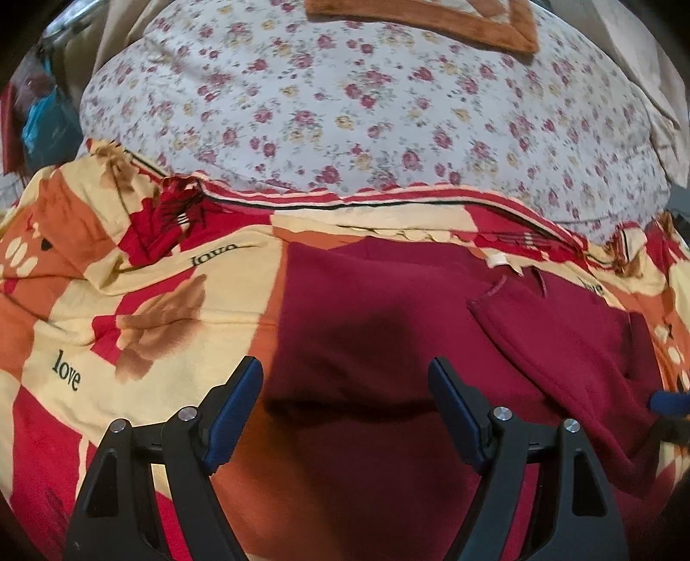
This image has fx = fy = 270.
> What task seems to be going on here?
Folding a dark red garment.
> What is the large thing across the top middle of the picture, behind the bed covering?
It is a big bulging mound covered in white fabric with a floral print.
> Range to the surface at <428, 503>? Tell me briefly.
Roughly 9.3 cm from the viewpoint.
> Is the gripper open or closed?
The gripper is open, with its jaws spread apart.
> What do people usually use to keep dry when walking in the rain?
An umbrella or a raincoat
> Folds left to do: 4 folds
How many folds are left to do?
4 folds
